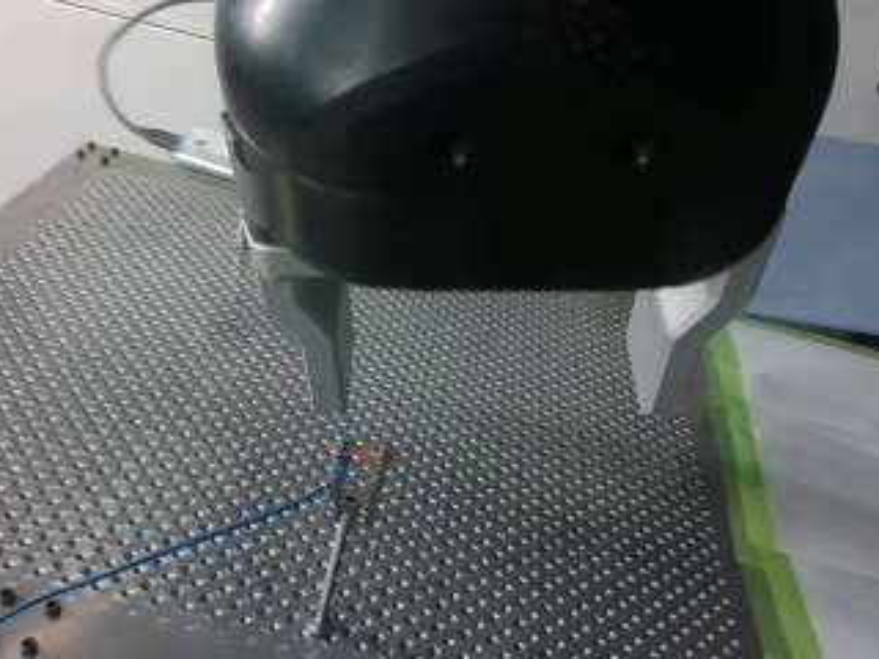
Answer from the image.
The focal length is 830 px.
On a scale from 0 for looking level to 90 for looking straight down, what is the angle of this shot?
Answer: about 32°
